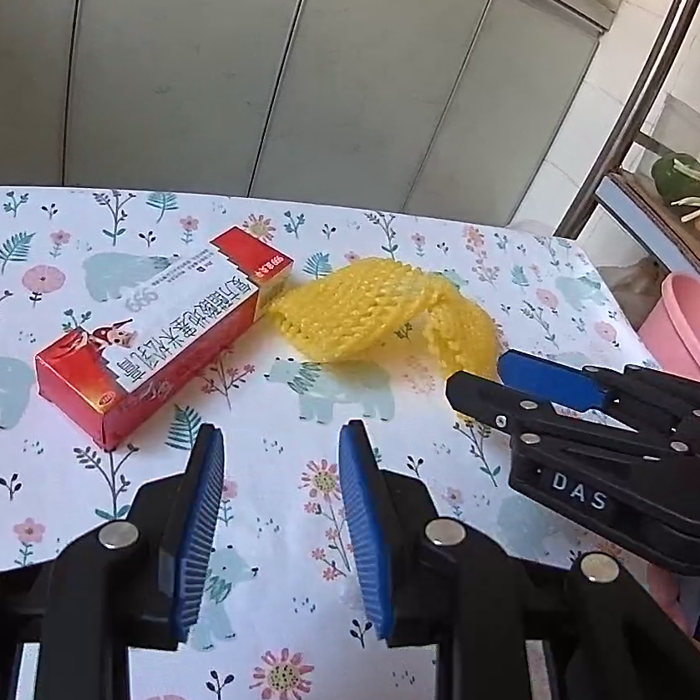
[request] To get to the bucket near x=680, y=327 in this view, which way must the red box near x=119, y=369 slide, left or right?
A) right B) left
[reply] A
[request] Is the red box near x=119, y=369 narrow enough to fit between gripper fingers opened all the way to 0.07 m?
A) Yes B) No
[reply] A
[request] depth relative to the camera, the bucket near x=680, y=327 vs the red box near x=119, y=369: farther or closer?
A) closer B) farther
[reply] B
